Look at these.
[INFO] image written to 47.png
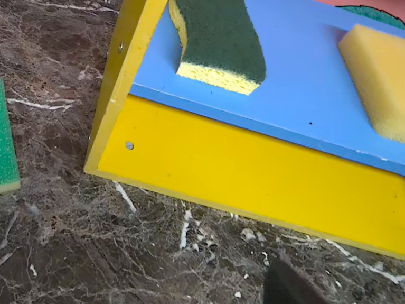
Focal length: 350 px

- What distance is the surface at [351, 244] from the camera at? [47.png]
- 0.475 m
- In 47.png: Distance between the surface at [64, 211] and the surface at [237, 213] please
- 0.187 m
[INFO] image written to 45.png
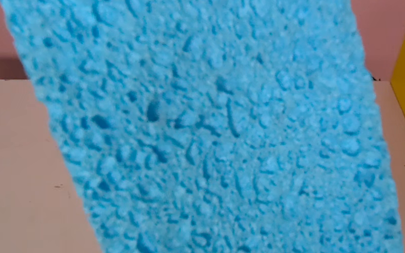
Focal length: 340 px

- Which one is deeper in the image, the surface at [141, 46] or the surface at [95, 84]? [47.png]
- the surface at [95, 84]
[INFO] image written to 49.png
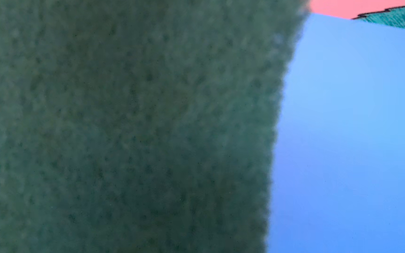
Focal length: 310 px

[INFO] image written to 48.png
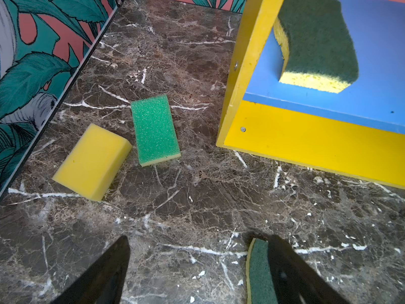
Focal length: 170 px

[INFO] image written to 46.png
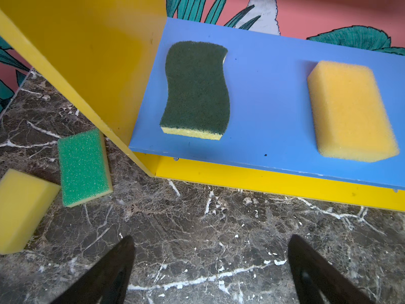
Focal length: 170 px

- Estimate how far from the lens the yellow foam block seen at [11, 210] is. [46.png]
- 0.268 m
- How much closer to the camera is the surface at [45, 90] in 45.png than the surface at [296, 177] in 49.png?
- 0.076 m
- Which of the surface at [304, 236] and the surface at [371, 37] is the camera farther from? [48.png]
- the surface at [304, 236]
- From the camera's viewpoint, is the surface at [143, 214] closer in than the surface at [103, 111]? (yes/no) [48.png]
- yes
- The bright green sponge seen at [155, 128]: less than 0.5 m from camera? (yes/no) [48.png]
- yes
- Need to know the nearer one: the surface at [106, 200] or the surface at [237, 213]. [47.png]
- the surface at [106, 200]
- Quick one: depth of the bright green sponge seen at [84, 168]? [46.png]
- 0.302 m
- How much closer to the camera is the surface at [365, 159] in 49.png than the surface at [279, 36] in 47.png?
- 0.206 m
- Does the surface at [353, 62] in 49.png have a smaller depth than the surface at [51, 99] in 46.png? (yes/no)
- yes
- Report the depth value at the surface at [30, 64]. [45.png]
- 0.071 m
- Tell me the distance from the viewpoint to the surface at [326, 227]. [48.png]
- 0.278 m
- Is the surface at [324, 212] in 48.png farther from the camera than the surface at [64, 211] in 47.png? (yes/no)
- no
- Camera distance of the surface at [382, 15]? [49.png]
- 0.457 m
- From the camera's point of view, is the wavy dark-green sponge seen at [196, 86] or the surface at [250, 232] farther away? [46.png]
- the surface at [250, 232]
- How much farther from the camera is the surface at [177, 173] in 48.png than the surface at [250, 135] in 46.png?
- 0.095 m
